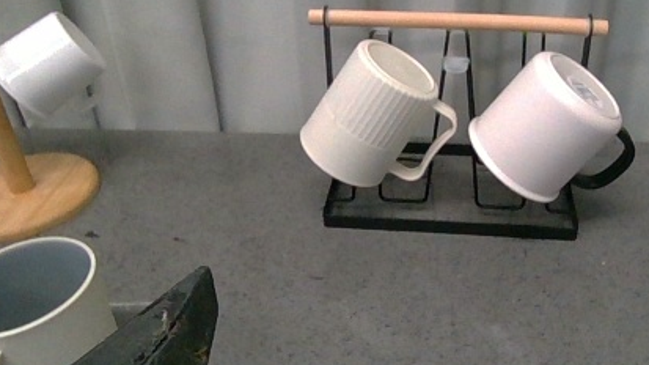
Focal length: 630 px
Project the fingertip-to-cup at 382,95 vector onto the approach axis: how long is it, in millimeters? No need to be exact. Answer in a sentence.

Along where the gripper points, the separation between its tips and the cup at 382,95 is 363 mm.

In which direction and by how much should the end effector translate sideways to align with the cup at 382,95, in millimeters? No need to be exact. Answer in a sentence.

Centering the tool tip on the cup at 382,95 calls for a sideways translation of 30 mm to the left.

